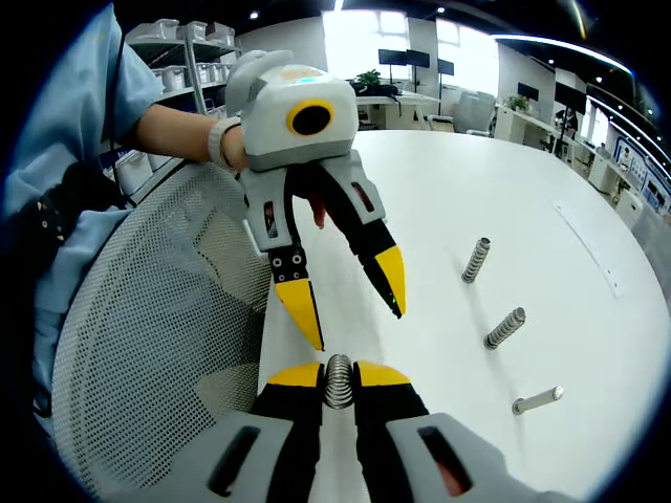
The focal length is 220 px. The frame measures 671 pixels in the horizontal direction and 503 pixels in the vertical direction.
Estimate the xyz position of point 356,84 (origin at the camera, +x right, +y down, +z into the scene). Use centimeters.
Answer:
(16.5, -168.9, 164.3)

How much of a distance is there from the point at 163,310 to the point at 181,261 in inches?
2.36

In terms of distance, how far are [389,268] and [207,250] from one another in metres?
0.21

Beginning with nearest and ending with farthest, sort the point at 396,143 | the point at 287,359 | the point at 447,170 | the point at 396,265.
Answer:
1. the point at 396,265
2. the point at 287,359
3. the point at 447,170
4. the point at 396,143

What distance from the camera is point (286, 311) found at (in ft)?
0.73

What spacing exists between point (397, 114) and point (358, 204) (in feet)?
8.90

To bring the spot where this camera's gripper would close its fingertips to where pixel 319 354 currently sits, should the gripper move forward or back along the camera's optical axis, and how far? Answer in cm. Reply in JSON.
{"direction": "forward", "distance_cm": 6.5}

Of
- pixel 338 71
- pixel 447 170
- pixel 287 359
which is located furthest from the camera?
pixel 338 71

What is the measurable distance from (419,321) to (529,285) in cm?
16.9

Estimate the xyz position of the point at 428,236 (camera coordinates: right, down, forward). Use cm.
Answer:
(12.0, -3.1, 28.2)

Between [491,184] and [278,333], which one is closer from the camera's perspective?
[278,333]

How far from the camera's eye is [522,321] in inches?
5.05

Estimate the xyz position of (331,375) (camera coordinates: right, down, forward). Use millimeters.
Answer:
(-4, 61, 105)

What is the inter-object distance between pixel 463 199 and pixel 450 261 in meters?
0.16

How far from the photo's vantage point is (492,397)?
0.14 meters

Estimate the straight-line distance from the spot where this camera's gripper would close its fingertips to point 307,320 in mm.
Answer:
38

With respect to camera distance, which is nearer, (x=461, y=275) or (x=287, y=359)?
(x=287, y=359)

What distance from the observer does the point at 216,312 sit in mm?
226

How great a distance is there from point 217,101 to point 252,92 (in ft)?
9.76

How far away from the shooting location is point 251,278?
0.28 m

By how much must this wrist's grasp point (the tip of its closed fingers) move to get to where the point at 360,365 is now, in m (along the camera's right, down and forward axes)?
(0.006, -0.007, -0.021)

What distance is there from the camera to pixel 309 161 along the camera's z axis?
0.15 meters

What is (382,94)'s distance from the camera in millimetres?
1656

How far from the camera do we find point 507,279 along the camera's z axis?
219 millimetres

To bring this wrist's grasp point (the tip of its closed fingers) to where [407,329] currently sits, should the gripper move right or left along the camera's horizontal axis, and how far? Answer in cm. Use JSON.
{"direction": "right", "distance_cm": 6.1}

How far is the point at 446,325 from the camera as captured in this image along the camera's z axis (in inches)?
7.68
